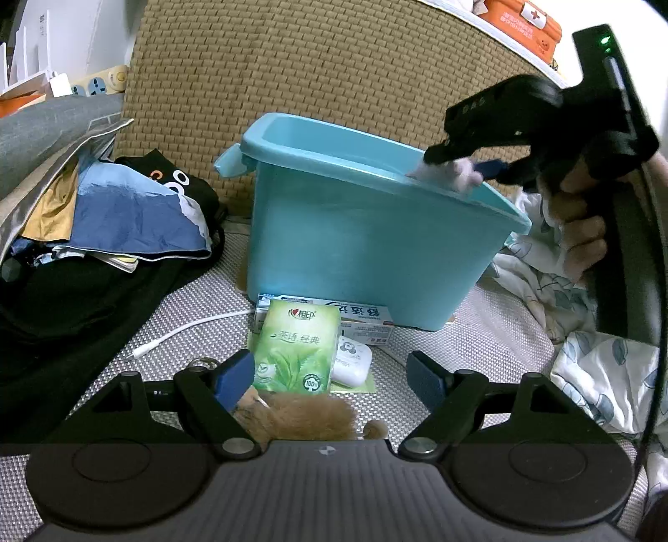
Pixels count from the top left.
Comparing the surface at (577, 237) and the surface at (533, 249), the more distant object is the surface at (533, 249).
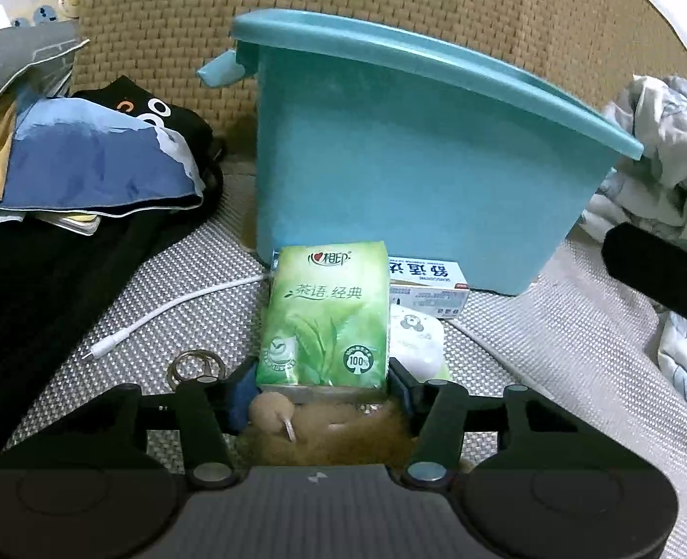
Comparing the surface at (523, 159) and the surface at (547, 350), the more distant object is the surface at (547, 350).
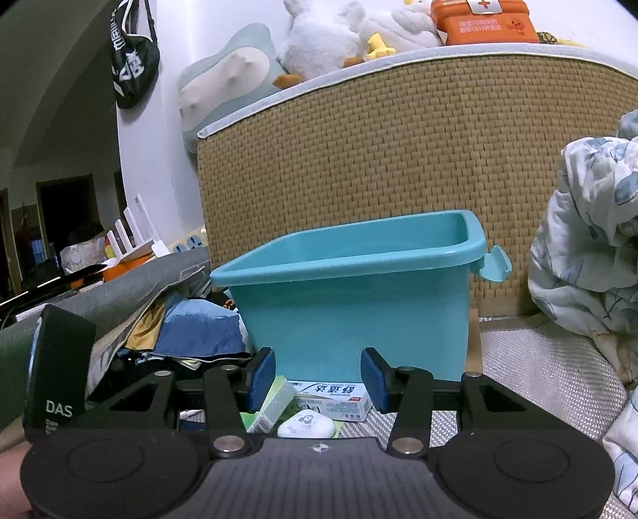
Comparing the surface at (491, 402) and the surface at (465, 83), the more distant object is the surface at (465, 83).
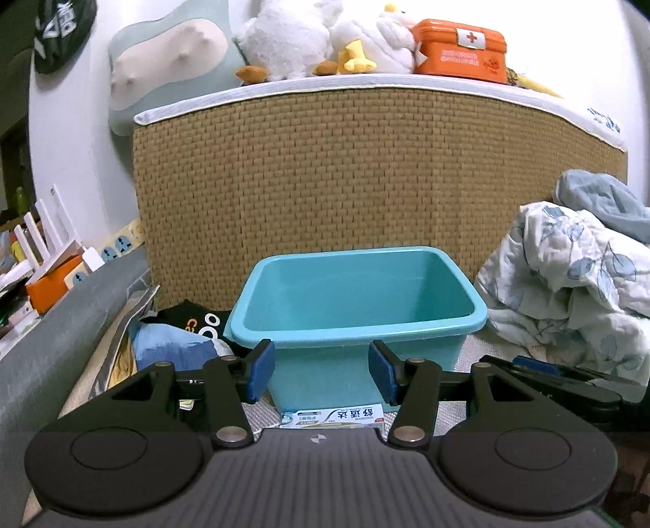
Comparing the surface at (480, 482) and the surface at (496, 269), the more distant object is the surface at (496, 269).
